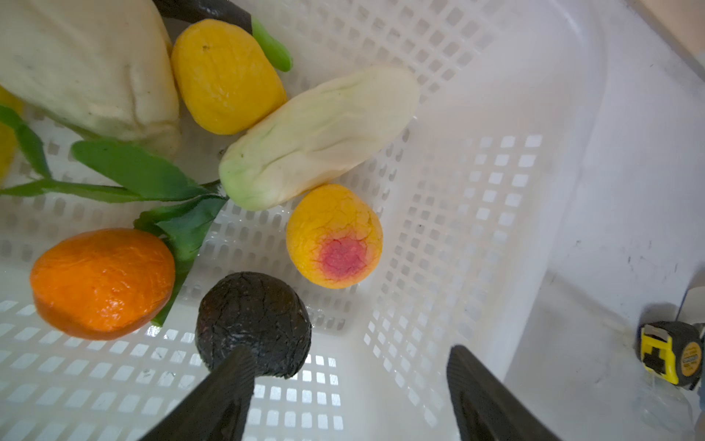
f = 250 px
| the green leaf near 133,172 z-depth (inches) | 4.4 |
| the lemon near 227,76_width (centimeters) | 4.7 |
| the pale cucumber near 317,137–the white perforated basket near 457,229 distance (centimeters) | 10.4 |
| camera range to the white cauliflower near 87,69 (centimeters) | 9.5 |
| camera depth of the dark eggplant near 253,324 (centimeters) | 13.9 |
